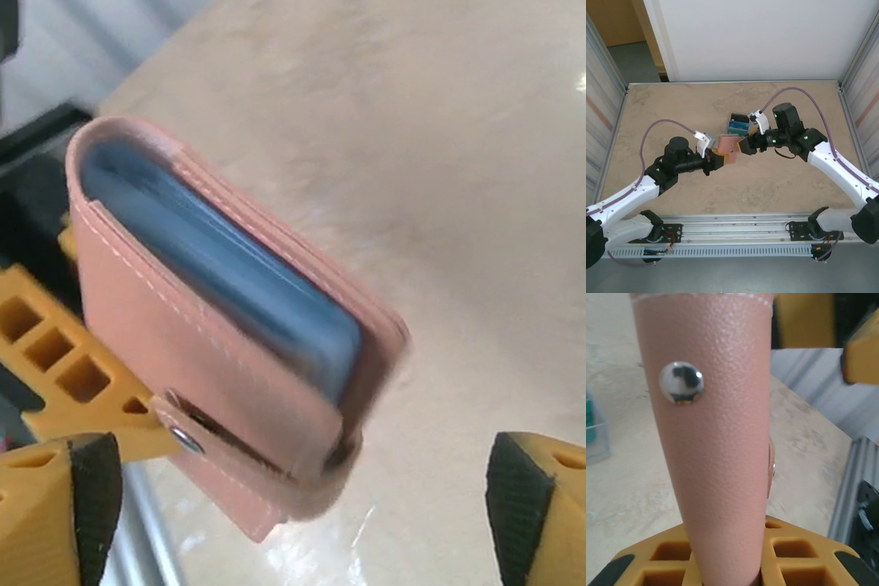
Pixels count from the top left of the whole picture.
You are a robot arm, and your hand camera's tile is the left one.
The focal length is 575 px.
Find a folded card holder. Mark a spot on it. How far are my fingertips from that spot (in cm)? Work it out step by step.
Where the fingertips would meet: at (303, 458), depth ≈ 9.4 cm
Folded card holder: at (215, 329), depth ≈ 9.4 cm
Ahead = object depth − fingertip depth = 9.4 − 9.4 = 0.0 cm
Right of the fingertips ≈ -1.4 cm
Down from the fingertips ≈ -2.1 cm
Straight-line distance = √(ahead² + right² + down²) = √(0.0² + (-1.4)² + (-2.1)²) = 2.5 cm
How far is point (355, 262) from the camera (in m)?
0.397
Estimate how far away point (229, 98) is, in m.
0.542
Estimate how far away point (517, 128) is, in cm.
38.4
